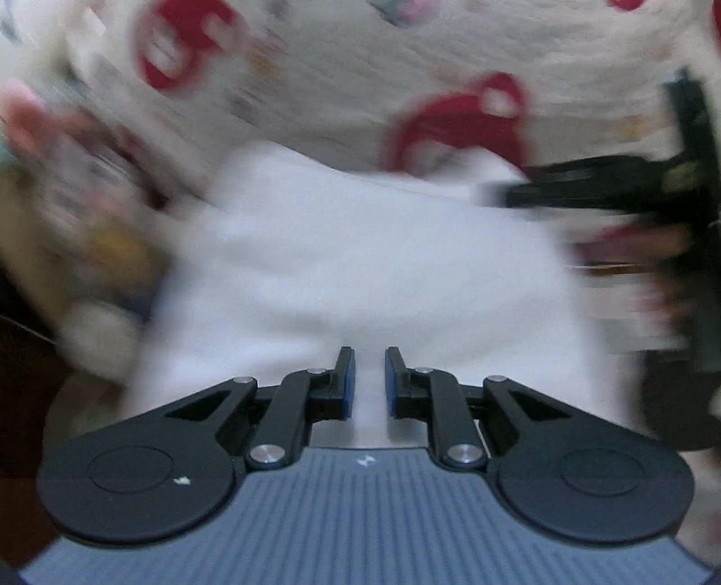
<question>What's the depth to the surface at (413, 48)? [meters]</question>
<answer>About 0.346 m</answer>
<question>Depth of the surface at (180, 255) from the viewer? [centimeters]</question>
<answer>About 44.0 cm</answer>
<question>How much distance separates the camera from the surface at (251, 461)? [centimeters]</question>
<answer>About 5.8 cm</answer>
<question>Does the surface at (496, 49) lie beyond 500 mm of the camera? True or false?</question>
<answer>False</answer>
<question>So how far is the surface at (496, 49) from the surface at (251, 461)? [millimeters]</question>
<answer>About 455 mm</answer>
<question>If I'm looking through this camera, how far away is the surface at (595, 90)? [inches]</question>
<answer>About 12.2 in</answer>
